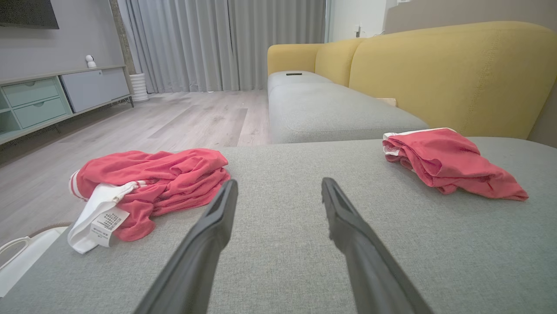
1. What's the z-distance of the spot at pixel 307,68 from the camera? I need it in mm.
2858 mm
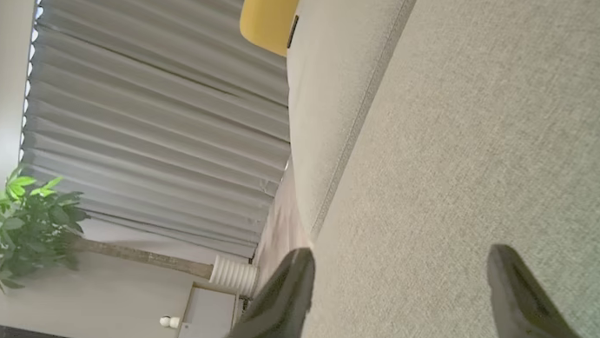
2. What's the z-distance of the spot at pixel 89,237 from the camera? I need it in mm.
3929 mm
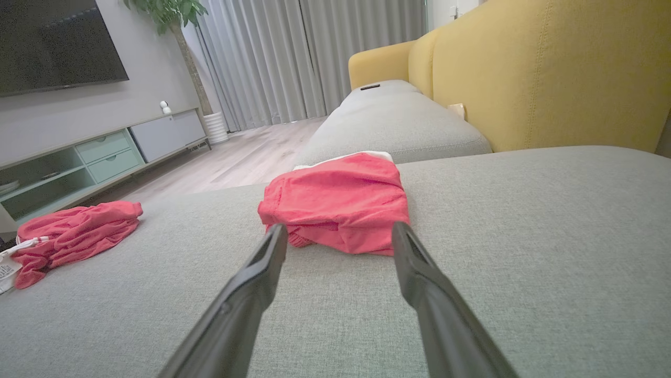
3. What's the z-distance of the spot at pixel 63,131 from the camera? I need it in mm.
1927 mm
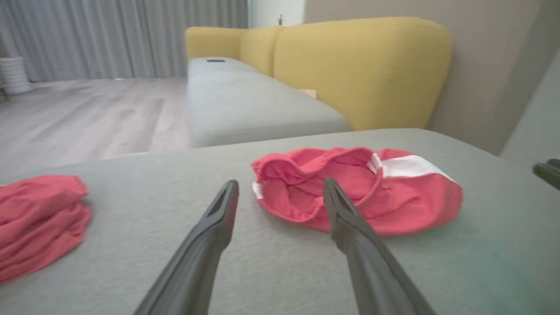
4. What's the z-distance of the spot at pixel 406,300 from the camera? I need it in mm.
52 mm
